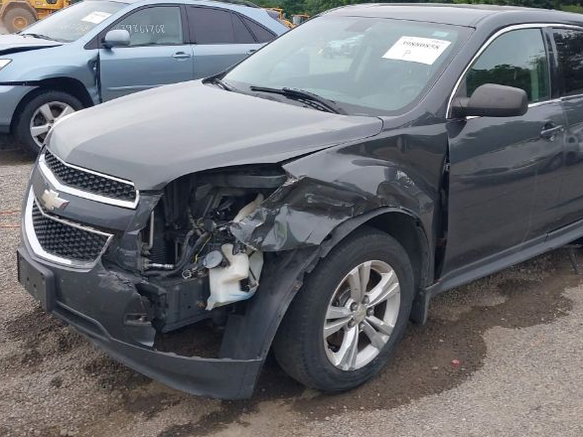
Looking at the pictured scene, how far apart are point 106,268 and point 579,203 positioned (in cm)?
324

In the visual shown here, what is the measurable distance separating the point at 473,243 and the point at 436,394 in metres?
0.90

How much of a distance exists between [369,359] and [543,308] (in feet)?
5.50

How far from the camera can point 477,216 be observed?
3899 mm

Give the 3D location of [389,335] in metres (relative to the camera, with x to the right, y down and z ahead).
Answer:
(0.50, 0.60, 3.60)

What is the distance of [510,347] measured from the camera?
4076 mm

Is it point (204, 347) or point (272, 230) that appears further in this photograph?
point (204, 347)

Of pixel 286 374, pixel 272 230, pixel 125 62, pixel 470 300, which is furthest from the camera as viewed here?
pixel 125 62

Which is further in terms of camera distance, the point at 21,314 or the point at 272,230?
the point at 21,314

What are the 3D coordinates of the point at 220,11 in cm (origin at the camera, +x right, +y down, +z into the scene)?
(-88, -260, 881)

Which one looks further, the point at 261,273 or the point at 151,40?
the point at 151,40

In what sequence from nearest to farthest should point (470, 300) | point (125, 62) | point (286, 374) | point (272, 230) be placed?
1. point (272, 230)
2. point (286, 374)
3. point (470, 300)
4. point (125, 62)

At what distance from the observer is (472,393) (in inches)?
141

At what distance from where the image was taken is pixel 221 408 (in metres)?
3.41

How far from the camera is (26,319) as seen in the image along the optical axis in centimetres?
413

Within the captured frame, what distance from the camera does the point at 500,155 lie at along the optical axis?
12.9 ft

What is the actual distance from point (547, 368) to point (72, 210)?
2.62 m

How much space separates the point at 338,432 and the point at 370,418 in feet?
0.65

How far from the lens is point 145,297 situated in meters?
3.02

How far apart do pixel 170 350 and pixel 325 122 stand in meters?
1.44

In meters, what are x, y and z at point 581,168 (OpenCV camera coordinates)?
(1.92, -0.33, 4.57)

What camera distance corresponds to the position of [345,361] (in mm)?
3412

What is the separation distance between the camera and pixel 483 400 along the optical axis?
3520 mm
